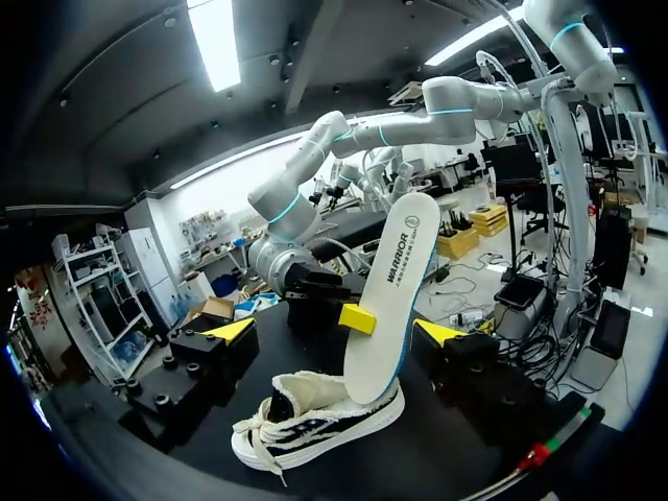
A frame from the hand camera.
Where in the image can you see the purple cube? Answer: No purple cube in view, so I can't say.
how far away is the insole from the camera in this shot
In meters, please. A rough figure will do. Answer: Approximately 0.2 m
